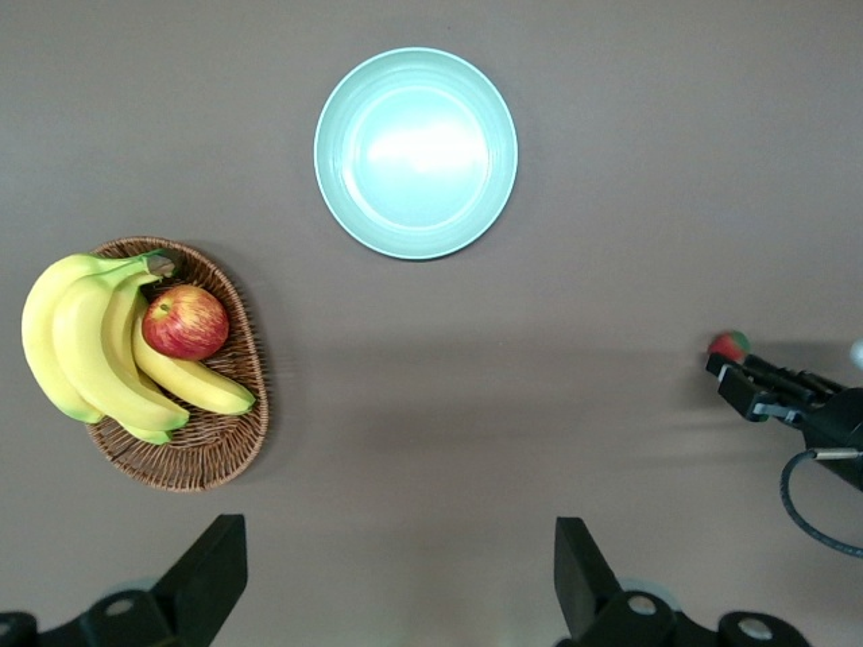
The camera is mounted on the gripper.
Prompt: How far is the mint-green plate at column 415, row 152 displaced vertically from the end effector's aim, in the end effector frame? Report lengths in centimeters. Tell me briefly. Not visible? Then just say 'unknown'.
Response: Around 20.6 cm up, I think.

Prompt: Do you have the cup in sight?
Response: no

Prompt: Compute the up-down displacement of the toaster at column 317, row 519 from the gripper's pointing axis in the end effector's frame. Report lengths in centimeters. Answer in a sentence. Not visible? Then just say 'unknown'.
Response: unknown

